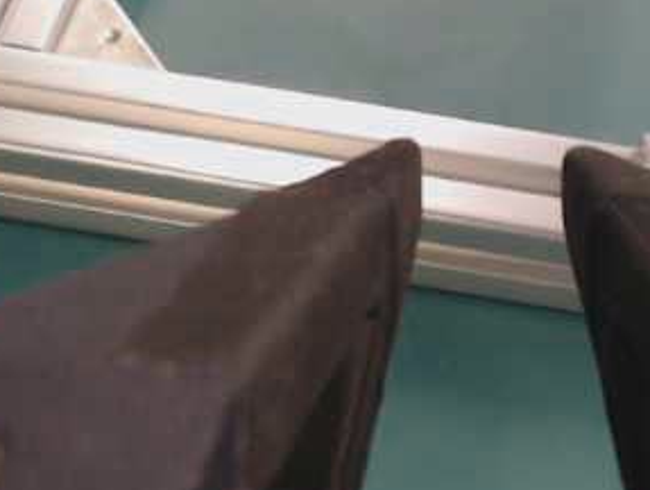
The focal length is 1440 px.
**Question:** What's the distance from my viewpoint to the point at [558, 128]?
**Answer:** Approximately 14.9 inches.

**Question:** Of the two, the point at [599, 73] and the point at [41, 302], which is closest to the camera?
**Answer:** The point at [41, 302].

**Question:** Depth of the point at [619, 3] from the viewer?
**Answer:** Approximately 16.0 inches.

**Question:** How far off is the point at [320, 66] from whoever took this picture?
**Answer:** Approximately 15.4 inches.

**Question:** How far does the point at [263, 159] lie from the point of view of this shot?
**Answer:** Approximately 13.5 inches.

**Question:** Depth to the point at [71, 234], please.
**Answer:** Approximately 14.2 inches.

